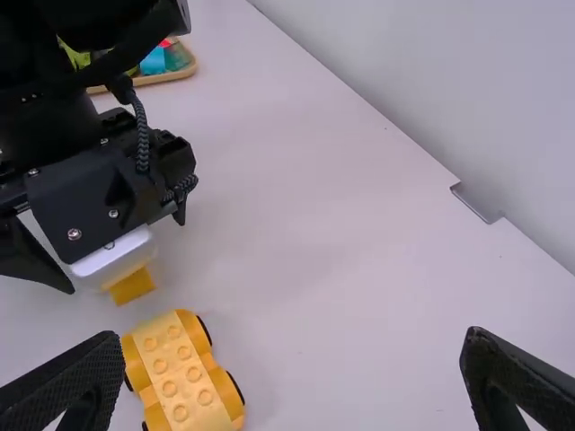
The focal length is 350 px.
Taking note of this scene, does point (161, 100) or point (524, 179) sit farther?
point (161, 100)

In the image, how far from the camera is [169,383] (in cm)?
21.5

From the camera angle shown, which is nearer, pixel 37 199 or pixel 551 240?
pixel 37 199

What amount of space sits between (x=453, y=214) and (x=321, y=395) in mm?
263

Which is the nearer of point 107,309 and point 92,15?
point 92,15

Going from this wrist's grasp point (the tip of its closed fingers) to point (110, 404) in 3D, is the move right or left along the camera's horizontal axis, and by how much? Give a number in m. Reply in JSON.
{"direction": "left", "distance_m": 0.046}

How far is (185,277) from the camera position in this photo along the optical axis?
0.31 m

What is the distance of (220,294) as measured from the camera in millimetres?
301

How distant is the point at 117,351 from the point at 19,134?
15.0 cm

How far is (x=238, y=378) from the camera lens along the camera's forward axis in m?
0.26

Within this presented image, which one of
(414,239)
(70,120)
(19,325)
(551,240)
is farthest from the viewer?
(551,240)

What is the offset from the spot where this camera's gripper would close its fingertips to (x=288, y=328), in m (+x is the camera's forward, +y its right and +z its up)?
(0.197, -0.001, -0.055)

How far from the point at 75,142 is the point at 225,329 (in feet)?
0.56

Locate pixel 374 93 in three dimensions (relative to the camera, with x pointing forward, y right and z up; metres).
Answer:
(0.550, 0.134, 0.197)

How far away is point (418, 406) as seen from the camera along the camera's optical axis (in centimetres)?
26.9

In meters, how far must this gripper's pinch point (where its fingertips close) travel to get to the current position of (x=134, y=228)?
0.12

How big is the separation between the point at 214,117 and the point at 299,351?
1.013 feet

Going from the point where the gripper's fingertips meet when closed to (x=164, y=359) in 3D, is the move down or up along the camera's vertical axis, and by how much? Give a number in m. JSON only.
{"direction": "down", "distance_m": 0.054}

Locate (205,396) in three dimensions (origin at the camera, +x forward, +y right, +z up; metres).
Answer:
(0.213, -0.051, -0.108)

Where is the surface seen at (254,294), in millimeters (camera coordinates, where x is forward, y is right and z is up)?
(306, -29, -65)

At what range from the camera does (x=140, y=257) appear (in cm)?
18.6

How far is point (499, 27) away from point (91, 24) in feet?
1.33

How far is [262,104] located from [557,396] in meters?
0.47

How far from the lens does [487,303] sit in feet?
1.11

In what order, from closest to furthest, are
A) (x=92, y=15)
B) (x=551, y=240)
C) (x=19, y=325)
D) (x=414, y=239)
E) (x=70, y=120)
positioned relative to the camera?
(x=92, y=15) → (x=70, y=120) → (x=19, y=325) → (x=414, y=239) → (x=551, y=240)

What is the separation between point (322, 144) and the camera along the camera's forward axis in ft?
1.48

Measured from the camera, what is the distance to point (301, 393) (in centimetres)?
26.1
